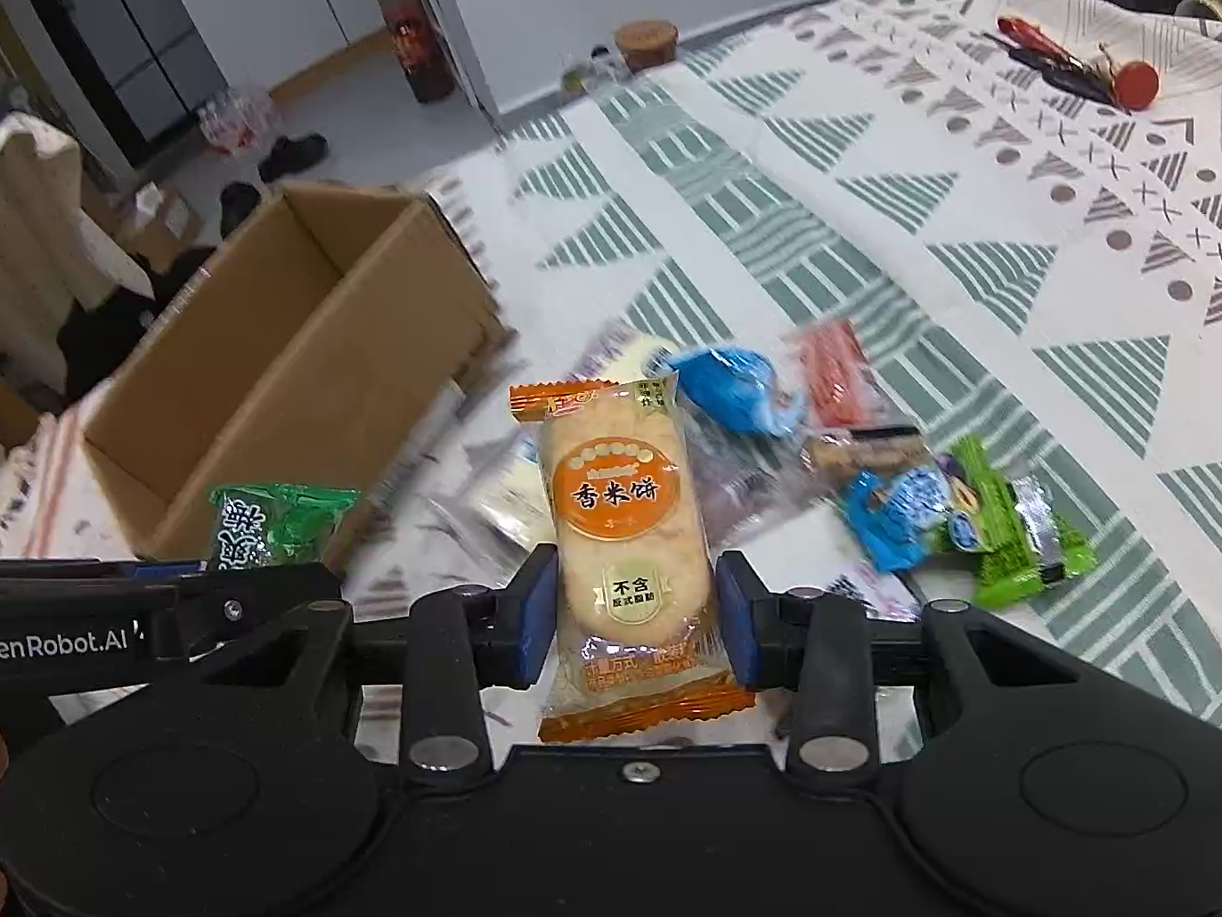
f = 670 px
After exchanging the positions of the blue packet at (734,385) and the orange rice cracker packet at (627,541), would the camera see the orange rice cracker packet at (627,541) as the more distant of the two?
yes

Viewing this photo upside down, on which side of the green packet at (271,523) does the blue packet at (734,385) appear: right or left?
left

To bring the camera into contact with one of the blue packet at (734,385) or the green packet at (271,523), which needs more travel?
the blue packet

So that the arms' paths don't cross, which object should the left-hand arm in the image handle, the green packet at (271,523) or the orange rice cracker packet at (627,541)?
the green packet

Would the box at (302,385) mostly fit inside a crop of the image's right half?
no

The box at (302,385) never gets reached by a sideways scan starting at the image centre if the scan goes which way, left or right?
right

